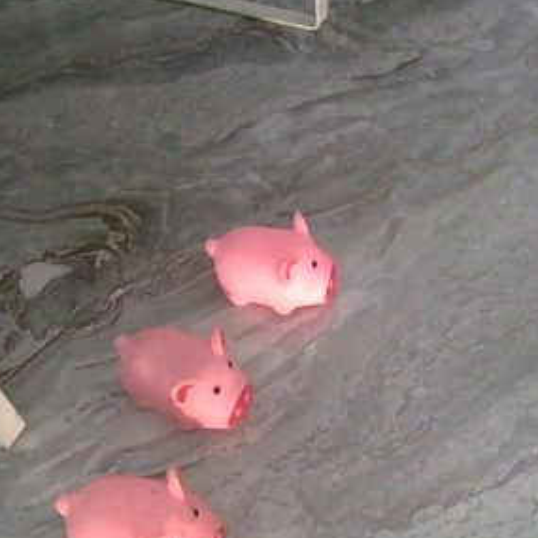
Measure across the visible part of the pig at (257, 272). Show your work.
Real size ≈ 4.2 cm
Edges: (220, 284), (325, 252)
Size in pixels = sqrt((325 - 220)^2 + (284 - 252)^2) = 110 px
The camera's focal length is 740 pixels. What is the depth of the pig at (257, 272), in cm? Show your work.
Distance from the camera = focal length * real size / size in pixels = 740 * 4.2 / 110 = 28.3 cm
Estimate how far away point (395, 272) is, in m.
0.302
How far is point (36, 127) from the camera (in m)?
0.370
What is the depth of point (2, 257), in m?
0.320
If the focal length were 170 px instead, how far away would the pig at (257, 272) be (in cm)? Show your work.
Distance from the camera = focal length * real size / size in pixels = 170 * 4.2 / 110 = 6.5 cm
